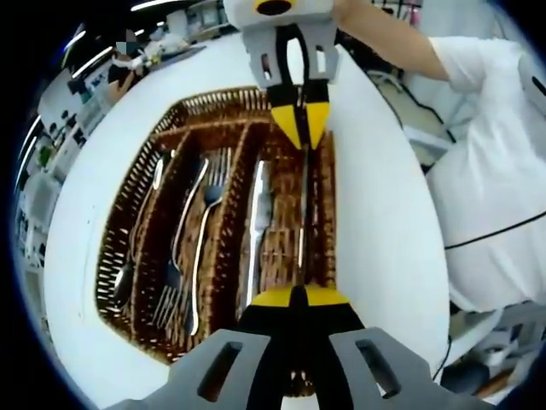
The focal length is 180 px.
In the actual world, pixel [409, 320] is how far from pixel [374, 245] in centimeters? 9.4 centimetres
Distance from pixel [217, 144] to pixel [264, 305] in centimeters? 20.3 centimetres
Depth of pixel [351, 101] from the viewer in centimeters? 28.6 centimetres
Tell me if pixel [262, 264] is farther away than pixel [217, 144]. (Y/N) N
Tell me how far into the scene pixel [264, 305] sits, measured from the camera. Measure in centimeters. 8.1 centimetres
